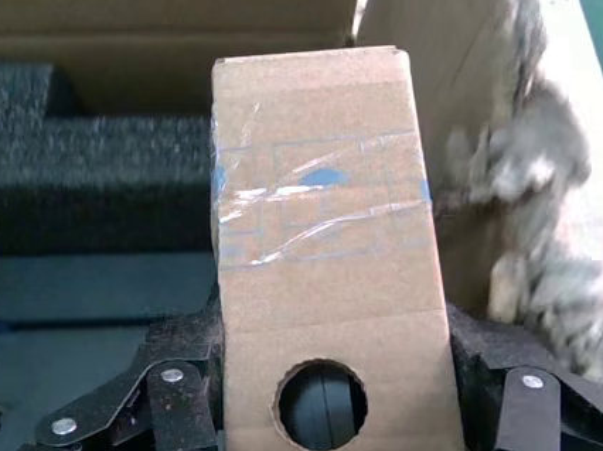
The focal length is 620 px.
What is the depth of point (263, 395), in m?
0.132
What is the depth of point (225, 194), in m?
0.144
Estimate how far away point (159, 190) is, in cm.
29.9
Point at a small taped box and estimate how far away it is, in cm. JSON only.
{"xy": [327, 313], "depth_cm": 13.6}
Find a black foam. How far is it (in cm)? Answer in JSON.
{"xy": [19, 184], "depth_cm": 29.2}
